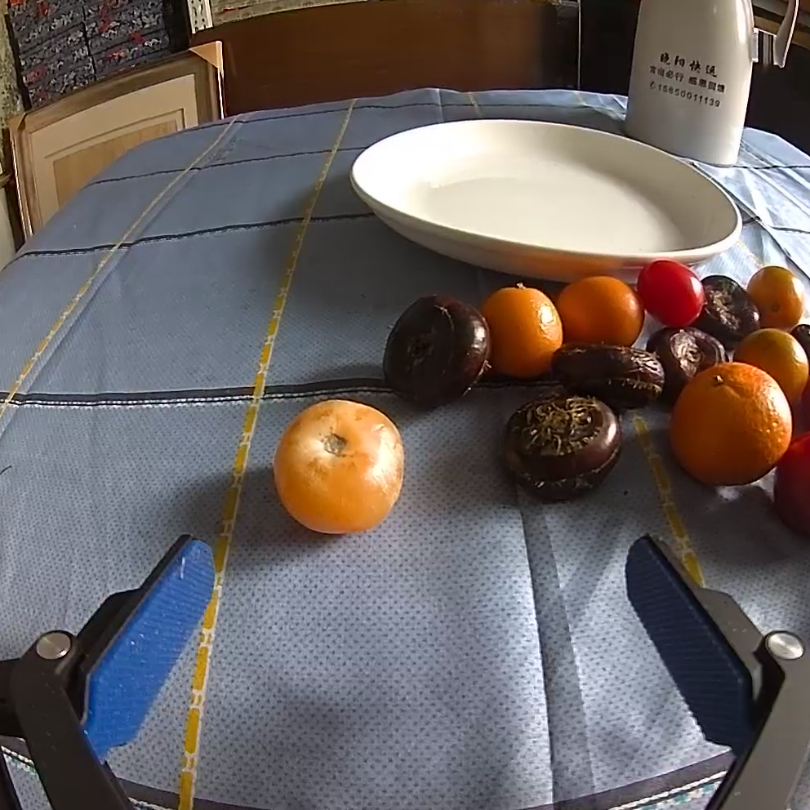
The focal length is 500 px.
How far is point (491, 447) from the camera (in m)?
0.184
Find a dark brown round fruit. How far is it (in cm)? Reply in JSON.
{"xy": [627, 376], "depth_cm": 16.9}
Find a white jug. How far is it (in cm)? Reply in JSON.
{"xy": [695, 41], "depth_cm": 34.9}
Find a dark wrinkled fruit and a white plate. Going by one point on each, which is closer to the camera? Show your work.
Dark wrinkled fruit: at (558, 442), depth ≈ 15.8 cm
White plate: at (536, 200), depth ≈ 32.8 cm
Comparison: 15.8 < 32.8
Closer to the camera: dark wrinkled fruit
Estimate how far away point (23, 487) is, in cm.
17.4
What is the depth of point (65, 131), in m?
0.928
